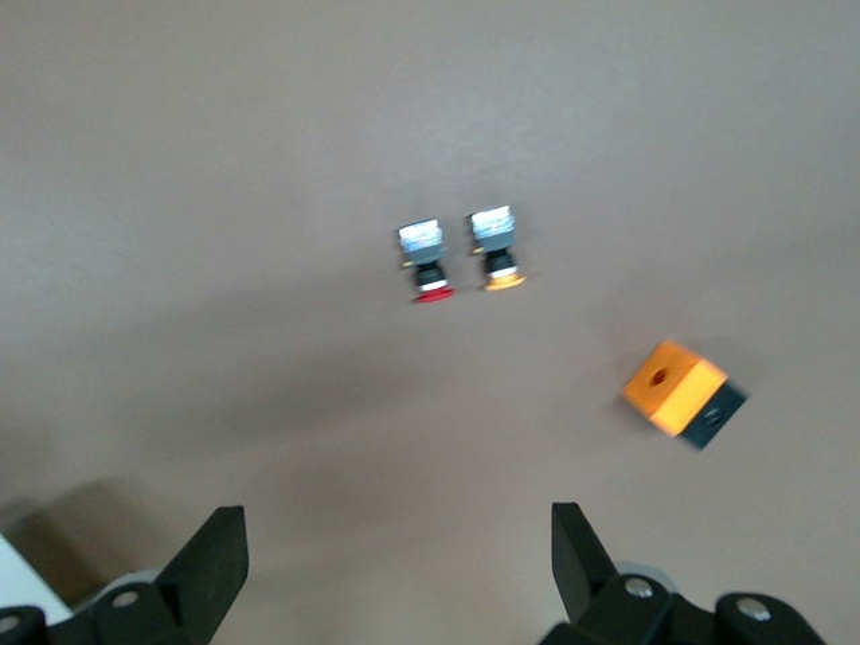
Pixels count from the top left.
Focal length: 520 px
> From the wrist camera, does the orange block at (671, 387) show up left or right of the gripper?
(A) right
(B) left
A
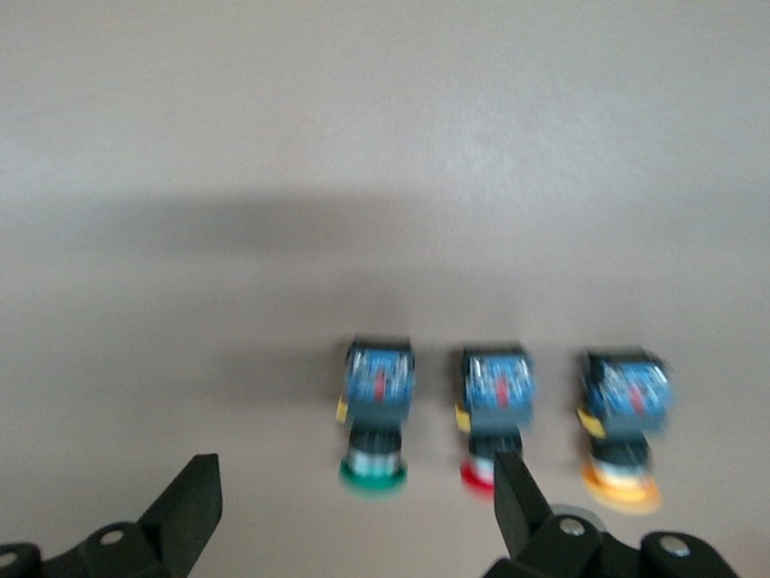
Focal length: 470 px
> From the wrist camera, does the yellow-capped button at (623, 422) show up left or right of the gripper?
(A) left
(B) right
B
